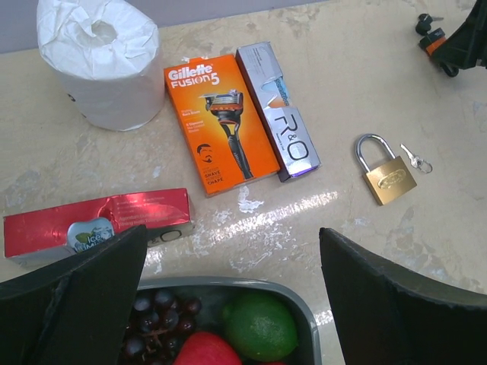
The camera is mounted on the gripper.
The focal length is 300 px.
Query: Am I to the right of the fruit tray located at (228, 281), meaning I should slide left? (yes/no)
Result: Yes
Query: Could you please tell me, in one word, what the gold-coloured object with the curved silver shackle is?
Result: Padlock
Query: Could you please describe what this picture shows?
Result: Two dark gripper jaws reach over a beige surface with a white paper roll, an orange Gillette razor package, other boxes, a padlock with keys, and a dark tray of fruit.
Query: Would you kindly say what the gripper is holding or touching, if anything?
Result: The gripper isn't holding anything; its jaws are open and empty.
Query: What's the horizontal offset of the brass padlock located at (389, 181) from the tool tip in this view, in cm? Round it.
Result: 21 right
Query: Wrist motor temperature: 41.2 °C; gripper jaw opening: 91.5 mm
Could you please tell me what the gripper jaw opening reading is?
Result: 91.5 mm
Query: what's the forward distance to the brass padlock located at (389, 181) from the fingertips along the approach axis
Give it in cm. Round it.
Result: 20
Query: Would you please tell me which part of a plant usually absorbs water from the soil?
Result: The roots
